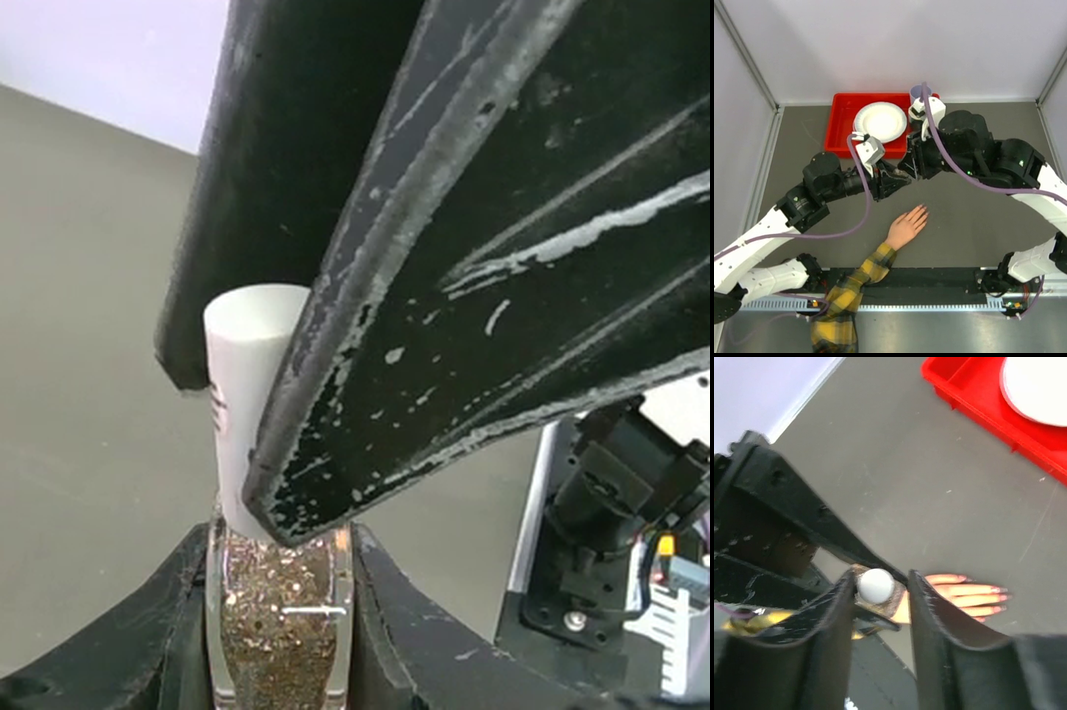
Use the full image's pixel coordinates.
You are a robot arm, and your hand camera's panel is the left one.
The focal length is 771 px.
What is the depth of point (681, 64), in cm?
7.0
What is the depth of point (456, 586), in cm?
53.4
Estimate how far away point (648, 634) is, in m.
0.53
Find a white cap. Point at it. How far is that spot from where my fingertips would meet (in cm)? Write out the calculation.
Where the fingertips would meet: pixel (283, 542), depth ≈ 14.9 cm
White cap: pixel (253, 355), depth ≈ 8.9 cm
Ahead = object depth − fingertip depth = 8.9 − 14.9 = -6.0 cm
Right of the fingertips ≈ -0.4 cm
Down from the fingertips ≈ -2.9 cm
Total distance = √(ahead² + right² + down²) = √((-6.0)² + (-0.4)² + (-2.9)²) = 6.7 cm
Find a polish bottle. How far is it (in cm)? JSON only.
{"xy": [275, 650], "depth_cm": 10.3}
